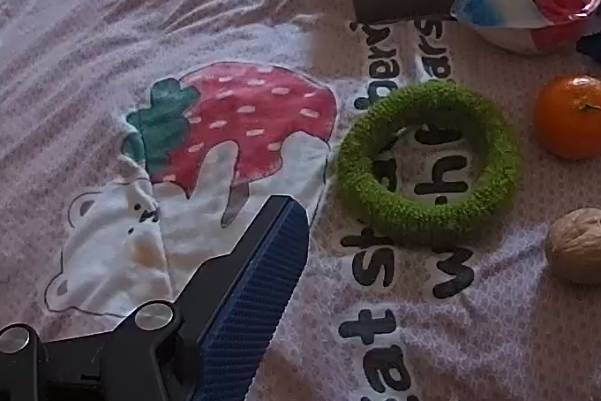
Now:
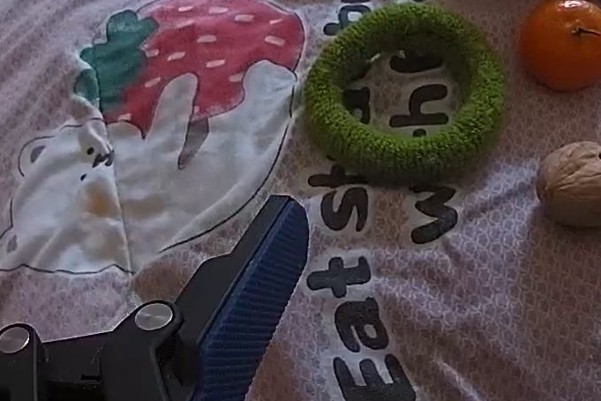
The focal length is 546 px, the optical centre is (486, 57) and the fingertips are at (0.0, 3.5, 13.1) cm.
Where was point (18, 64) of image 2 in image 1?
[66, 123]
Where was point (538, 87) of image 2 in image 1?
[550, 157]
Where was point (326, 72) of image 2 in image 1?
[357, 145]
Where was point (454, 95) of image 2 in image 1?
[472, 166]
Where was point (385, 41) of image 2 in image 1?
[410, 116]
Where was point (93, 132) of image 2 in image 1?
[140, 190]
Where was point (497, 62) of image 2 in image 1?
[511, 135]
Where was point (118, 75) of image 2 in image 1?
[163, 139]
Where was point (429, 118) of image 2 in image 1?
[450, 186]
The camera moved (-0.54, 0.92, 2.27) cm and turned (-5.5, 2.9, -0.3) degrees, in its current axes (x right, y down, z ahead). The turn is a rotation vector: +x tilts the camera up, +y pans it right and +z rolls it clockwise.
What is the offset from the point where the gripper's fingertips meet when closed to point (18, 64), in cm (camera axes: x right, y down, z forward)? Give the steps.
Same point in image 1: (66, 123)
Lens distortion: too large to triangulate
Depth ≈ 20.5 cm
Right of the camera ≈ -24.2 cm
Down from the camera ≈ 0.3 cm
From the fingertips = (right, down, depth) - fingertips = (-24.2, 0.3, 20.5) - (0.0, 3.5, 13.1) = (-24.2, -3.2, 7.4) cm
If I closed now, would that point be between the fingertips? no
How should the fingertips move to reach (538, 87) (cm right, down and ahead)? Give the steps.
Same point in image 1: (550, 157)
Lens distortion: small
Without the rotation = (550, 157) rotated by (5.5, -2.9, 0.3) degrees = (521, 104)
Disparity in x = 521 - 538 = -17 px
Pixels from centre = 521 - 486 = 35 px
Depth = (focal length × move right - pixels from centre × move ahead) / disparity = (546 × (-0.54) - 35 × 2.27) / (-17) = (-294.84 - 79.45) / (-17) = -374.29 / (-17) = 22.0 cm
Right of the camera = (x - centre x) × depth / focal length = (538 - 486) × 22.0 / 546 = 2.1 cm
Down from the camera = (y - centre y) × depth / focal length = (87 - 57) × 22.0 / 546 = 1.2 cm
From the fingertips = (right, down, depth) - fingertips = (2.1, 1.2, 22.0) - (0.0, 3.5, 13.1) = (2.1, -2.3, 8.9) cm
If I closed now, would that point be between the fingertips? no
